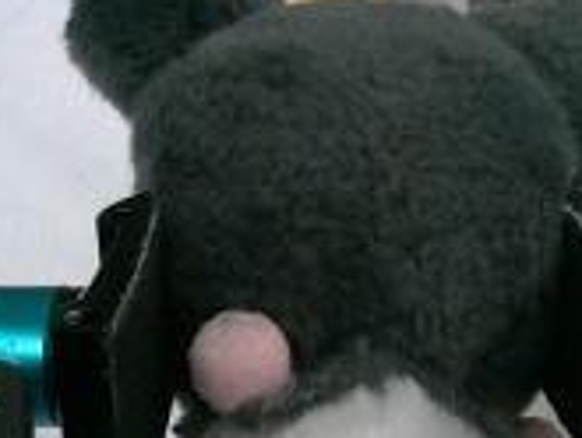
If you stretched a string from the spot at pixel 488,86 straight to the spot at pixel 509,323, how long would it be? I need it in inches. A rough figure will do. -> ~1 inch
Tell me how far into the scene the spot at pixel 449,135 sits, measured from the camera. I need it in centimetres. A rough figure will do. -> Roughly 8 centimetres.
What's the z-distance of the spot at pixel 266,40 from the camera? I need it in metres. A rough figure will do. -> I'd say 0.08 metres.
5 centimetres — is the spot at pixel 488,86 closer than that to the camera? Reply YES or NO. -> NO.
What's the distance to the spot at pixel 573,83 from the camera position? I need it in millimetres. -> Looks like 94 millimetres.
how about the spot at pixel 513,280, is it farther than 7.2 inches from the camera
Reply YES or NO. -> NO.
